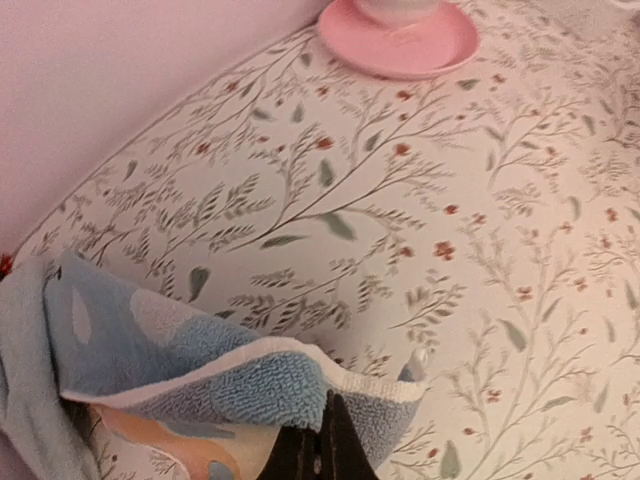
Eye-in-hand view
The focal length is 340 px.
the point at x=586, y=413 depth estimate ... 0.195 m
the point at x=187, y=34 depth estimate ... 0.326 m
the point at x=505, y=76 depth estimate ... 0.335 m
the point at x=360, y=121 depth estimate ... 0.326 m
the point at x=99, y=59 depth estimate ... 0.275 m
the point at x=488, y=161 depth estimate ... 0.293 m
